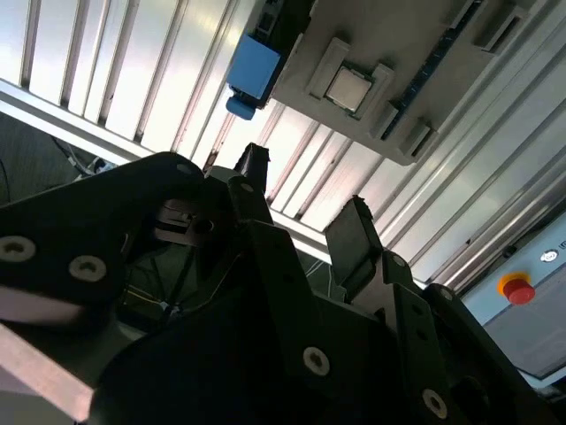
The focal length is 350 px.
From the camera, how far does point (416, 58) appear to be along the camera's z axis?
0.316 meters

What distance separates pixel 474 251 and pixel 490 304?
6.5 centimetres

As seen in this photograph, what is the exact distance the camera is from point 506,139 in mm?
358

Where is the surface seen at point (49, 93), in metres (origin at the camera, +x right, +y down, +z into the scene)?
(-0.240, -0.121, 0.358)

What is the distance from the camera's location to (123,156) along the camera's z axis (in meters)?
0.390

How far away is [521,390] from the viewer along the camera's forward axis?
0.286 feet

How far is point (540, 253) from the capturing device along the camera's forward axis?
0.383m

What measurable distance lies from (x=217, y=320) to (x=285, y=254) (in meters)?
0.024

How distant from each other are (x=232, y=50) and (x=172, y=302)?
1.055 metres

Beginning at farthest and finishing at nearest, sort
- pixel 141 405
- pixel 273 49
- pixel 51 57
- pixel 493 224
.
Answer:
pixel 493 224, pixel 51 57, pixel 273 49, pixel 141 405

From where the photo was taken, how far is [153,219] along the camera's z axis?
9.9 centimetres

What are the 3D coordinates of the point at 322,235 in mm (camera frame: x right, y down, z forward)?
(51, 31, 434)

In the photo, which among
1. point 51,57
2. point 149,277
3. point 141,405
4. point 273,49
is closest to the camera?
point 141,405

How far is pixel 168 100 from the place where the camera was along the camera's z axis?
0.356m

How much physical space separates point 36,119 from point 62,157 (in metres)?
1.128

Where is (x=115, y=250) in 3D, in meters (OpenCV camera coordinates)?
(-0.033, 0.008, 0.070)

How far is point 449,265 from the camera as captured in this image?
449 millimetres

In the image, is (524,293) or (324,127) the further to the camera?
(524,293)

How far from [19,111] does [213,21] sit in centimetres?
23.0

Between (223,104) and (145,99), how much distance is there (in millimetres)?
80

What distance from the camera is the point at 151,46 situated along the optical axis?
1.083 ft

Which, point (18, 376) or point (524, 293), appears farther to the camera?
point (524, 293)

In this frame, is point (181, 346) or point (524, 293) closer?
point (181, 346)
